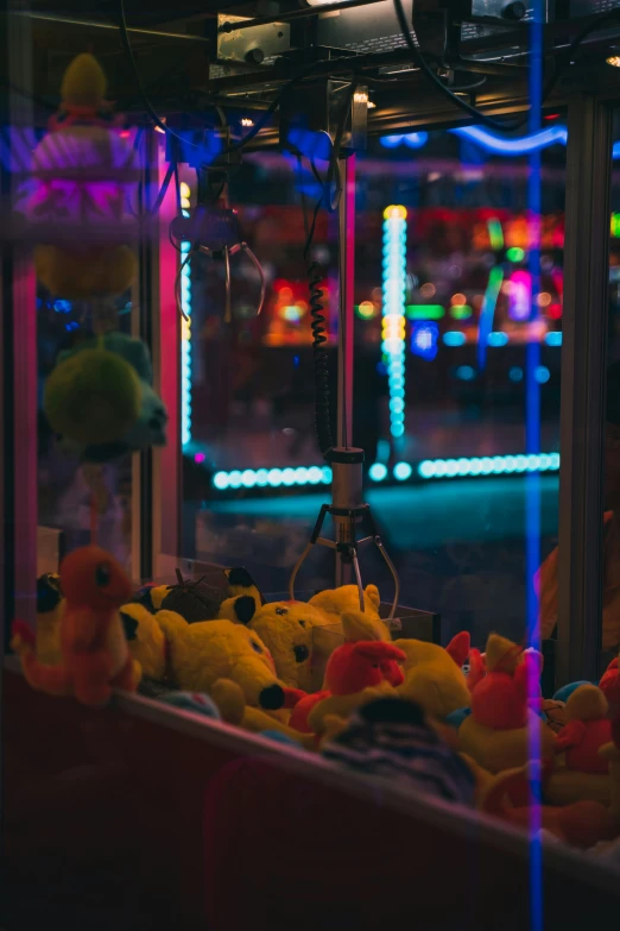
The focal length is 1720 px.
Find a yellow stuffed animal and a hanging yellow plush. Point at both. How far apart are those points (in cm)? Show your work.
Yellow stuffed animal: at (203, 655), depth ~ 259.6 cm
Hanging yellow plush: at (83, 193), depth ~ 213.2 cm
Difference across the image ~ 63.5 cm
Depth difference = 259.6 - 213.2 = 46.4 cm
Distance = sqrt(difference across the image**2 + depth difference**2) = sqrt(63.5**2 + 46.4**2) = 78.6 cm
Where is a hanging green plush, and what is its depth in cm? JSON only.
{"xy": [132, 406], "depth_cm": 208.1}
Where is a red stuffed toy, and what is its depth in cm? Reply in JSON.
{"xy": [84, 633], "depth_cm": 214.2}
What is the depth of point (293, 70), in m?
2.85
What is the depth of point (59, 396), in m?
2.09
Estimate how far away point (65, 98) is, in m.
2.11
